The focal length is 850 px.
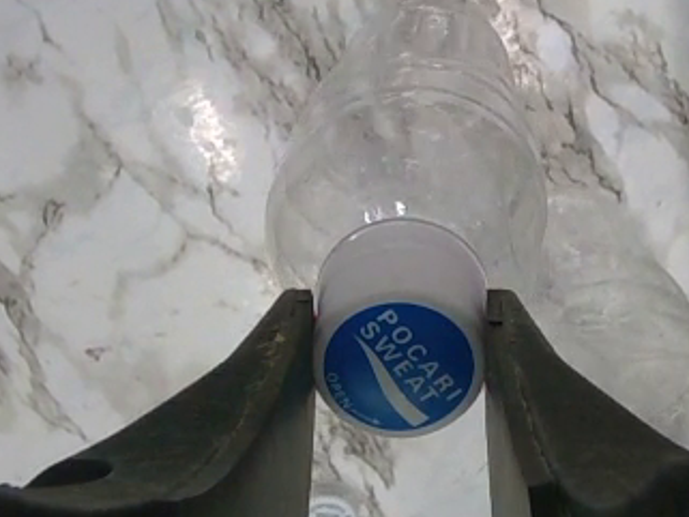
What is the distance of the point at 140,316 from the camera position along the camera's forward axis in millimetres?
391

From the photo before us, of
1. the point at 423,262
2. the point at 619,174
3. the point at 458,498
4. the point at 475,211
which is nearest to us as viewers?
the point at 423,262

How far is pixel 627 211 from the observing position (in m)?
0.356

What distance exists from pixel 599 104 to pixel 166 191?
185mm

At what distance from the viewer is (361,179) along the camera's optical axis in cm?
16.6

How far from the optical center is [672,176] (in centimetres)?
34.8

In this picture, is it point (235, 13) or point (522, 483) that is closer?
point (522, 483)

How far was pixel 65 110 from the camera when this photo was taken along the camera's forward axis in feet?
1.155

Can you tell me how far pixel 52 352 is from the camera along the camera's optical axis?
401 mm

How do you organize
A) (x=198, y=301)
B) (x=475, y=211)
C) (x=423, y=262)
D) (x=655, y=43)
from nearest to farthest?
(x=423, y=262) → (x=475, y=211) → (x=655, y=43) → (x=198, y=301)

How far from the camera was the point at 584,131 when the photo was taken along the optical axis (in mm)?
342

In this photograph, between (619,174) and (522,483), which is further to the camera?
(619,174)

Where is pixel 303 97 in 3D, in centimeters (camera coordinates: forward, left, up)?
(34.3, 1.6, 6.6)

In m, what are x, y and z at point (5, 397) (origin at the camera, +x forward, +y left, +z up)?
(0.413, 0.155, -0.064)

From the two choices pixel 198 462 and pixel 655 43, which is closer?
pixel 198 462

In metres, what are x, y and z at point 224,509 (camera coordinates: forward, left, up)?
(0.073, 0.010, -0.021)

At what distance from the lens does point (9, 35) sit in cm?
34.0

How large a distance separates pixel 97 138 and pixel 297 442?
280mm

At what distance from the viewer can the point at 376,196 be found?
16.2 centimetres

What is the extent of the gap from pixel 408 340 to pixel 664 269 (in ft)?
0.871

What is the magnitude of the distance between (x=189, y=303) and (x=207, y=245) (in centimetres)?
3.0

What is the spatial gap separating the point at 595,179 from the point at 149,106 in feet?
0.618

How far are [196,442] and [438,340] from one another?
59 millimetres
